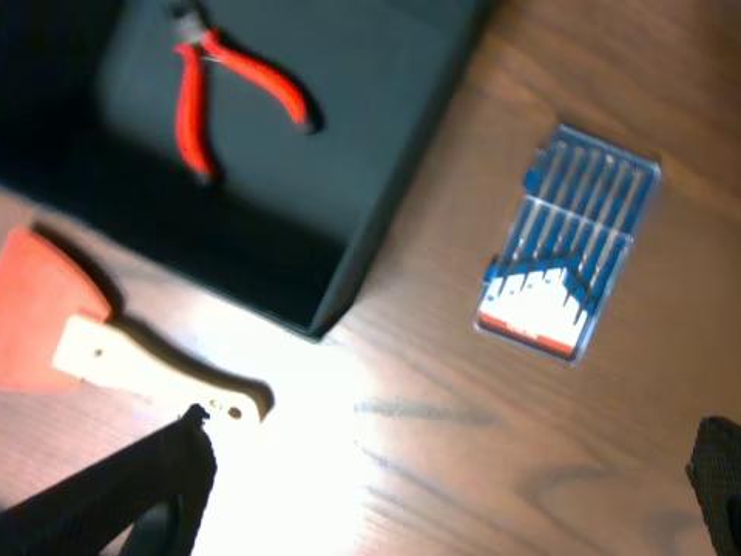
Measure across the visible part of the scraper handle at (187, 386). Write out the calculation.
True span ≈ 13.3 cm
Endpoints: (62, 339), (263, 415)
Apparent span = √((263 − 62)² + (415 − 339)²) = 215 px
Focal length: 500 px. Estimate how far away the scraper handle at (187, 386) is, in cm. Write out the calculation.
Distance = focal length × true span ÷ apparent span = 500 × 13.3 ÷ 215 = 30.9 cm
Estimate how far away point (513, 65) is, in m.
0.298
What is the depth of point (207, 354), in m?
0.318
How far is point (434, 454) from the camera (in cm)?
32.8
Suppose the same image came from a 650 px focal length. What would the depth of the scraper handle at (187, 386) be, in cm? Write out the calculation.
Distance = focal length × true span ÷ apparent span = 650 × 13.3 ÷ 215 = 40.2 cm
